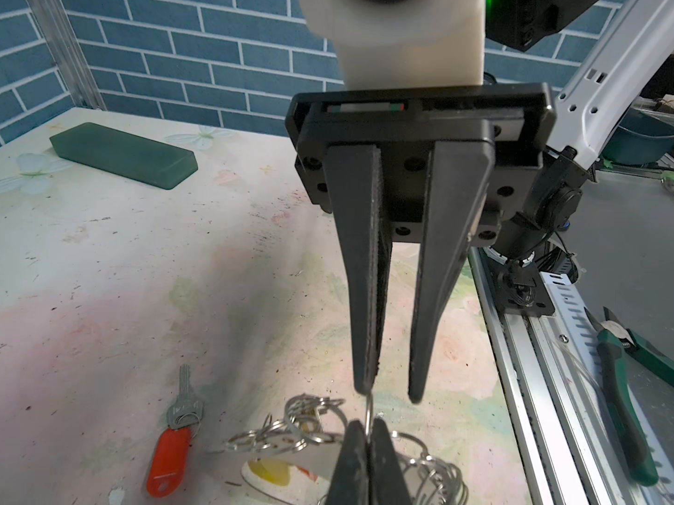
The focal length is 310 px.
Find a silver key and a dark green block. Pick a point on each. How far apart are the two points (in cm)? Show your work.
Silver key: at (186, 411), depth ≈ 25.8 cm
Dark green block: at (118, 152), depth ≈ 45.6 cm
Offset across the image ≈ 33.5 cm
Depth offset = 45.6 − 25.8 = 19.8 cm
Total distance = √(offset across the image² + depth offset²) = √(33.5² + 19.8²) = 38.9 cm
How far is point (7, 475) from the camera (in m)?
0.22
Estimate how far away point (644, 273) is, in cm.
44.9
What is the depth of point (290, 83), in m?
0.60
